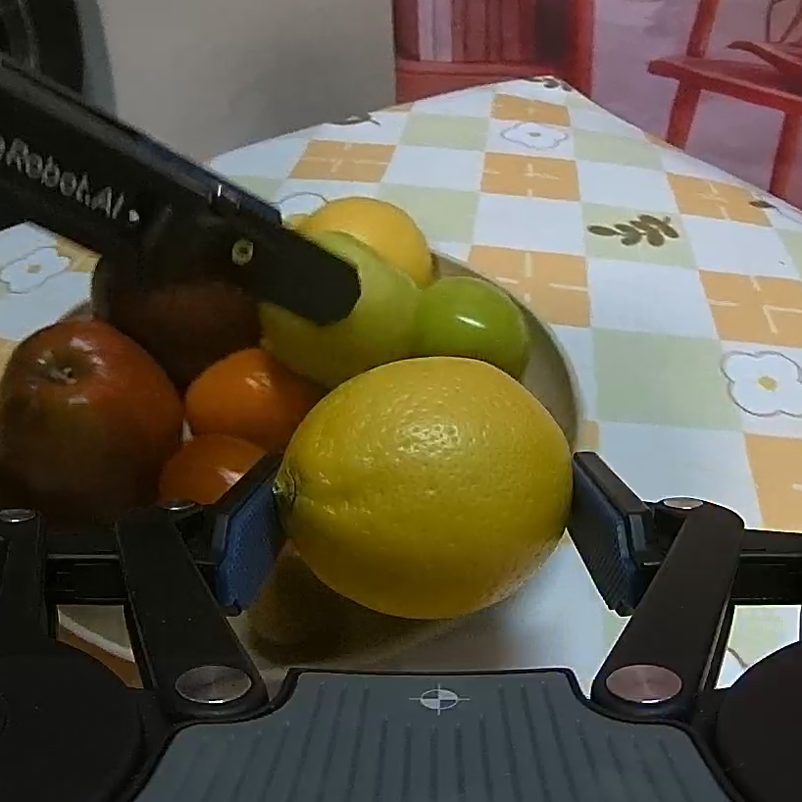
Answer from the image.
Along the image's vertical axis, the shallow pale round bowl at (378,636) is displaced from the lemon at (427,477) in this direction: down.
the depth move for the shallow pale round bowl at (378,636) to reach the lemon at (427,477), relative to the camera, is closer
